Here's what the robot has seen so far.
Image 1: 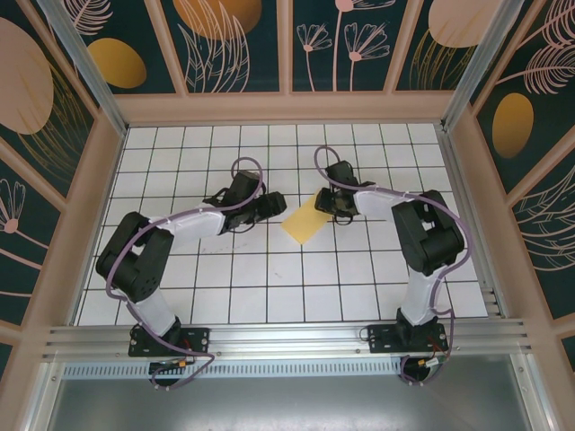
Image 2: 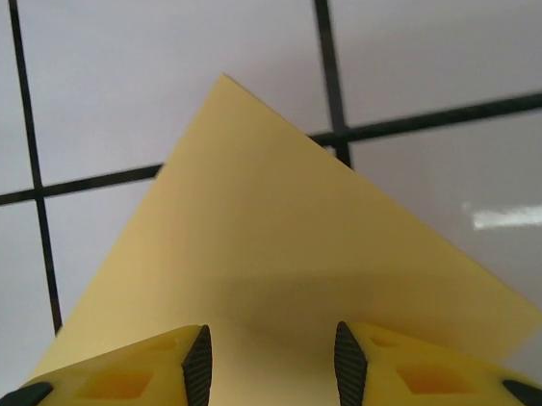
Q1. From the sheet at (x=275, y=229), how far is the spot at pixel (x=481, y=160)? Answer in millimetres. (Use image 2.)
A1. ~51 mm

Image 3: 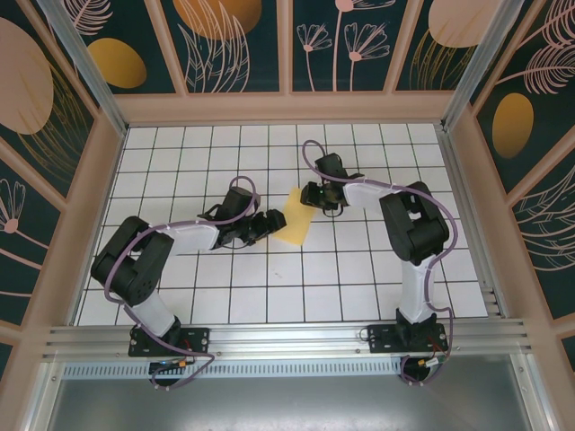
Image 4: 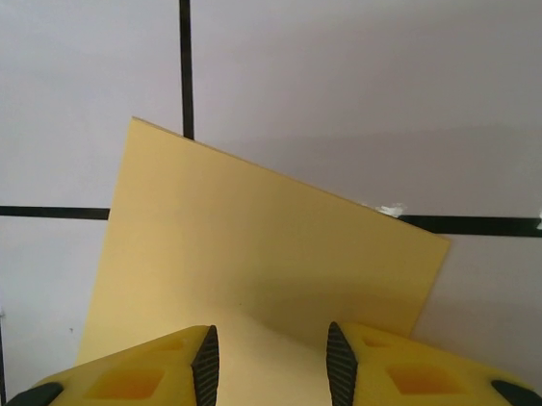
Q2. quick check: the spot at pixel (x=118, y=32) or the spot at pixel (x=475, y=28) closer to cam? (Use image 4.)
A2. The spot at pixel (x=475, y=28) is nearer.

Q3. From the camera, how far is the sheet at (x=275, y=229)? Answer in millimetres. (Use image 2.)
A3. 100 mm.

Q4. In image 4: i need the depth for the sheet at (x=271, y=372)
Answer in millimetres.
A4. That's 103 mm.

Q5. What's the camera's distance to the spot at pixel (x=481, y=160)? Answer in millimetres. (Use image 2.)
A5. 84 mm, roughly.

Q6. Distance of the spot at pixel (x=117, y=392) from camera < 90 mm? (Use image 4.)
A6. yes

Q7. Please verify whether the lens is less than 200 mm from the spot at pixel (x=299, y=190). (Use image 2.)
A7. yes

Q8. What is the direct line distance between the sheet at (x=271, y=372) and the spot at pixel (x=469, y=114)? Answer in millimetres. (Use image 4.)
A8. Just about 80 mm.

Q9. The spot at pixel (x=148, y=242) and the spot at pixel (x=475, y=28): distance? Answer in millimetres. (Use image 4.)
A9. Around 101 mm.

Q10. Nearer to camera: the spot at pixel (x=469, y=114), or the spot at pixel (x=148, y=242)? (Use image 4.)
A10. the spot at pixel (x=469, y=114)

